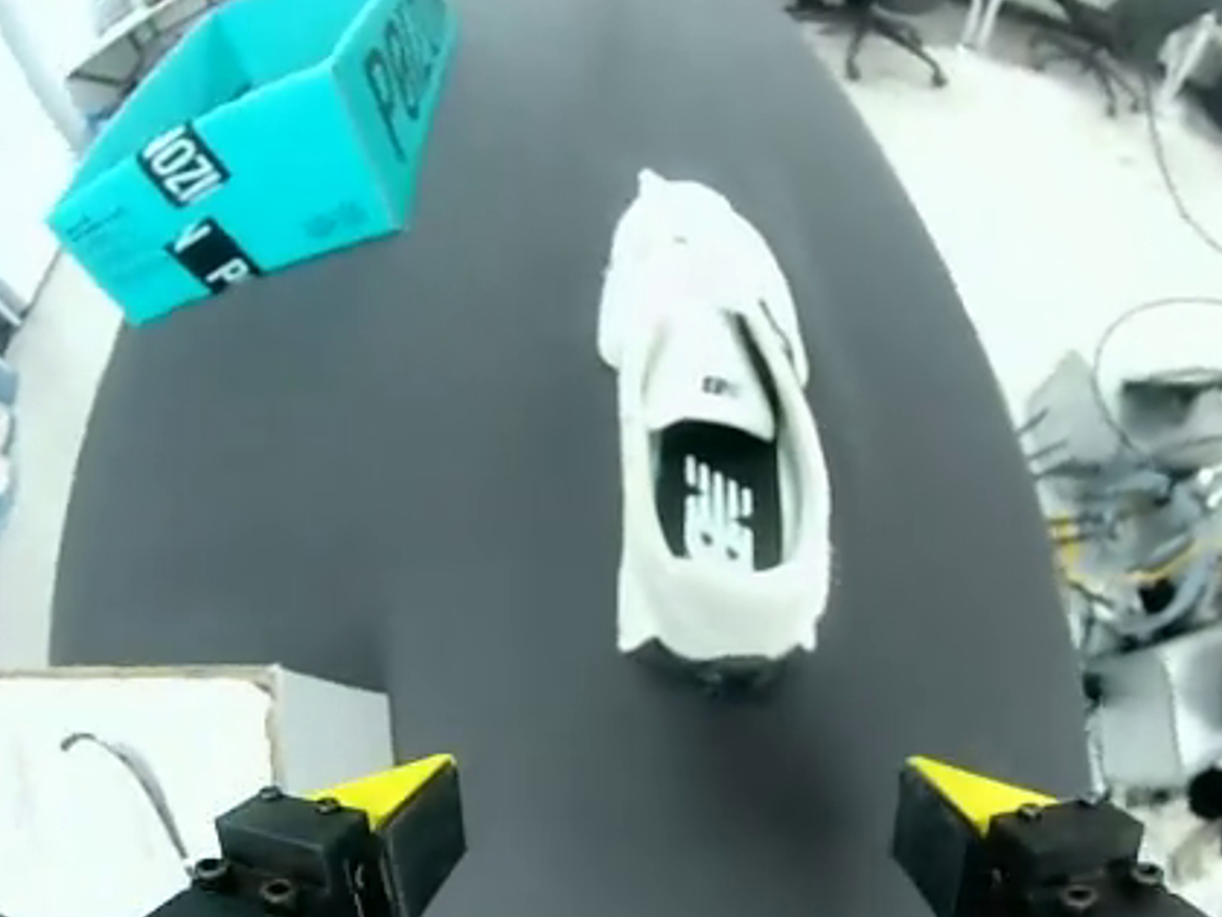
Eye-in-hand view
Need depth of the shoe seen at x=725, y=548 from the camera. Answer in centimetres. roughly 26.6 centimetres
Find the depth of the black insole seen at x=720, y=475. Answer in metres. roughly 0.281 metres
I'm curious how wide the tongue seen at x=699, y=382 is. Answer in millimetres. roughly 47 millimetres
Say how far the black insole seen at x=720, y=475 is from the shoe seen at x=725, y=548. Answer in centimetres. roughly 3.6 centimetres
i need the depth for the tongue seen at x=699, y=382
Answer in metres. roughly 0.248 metres
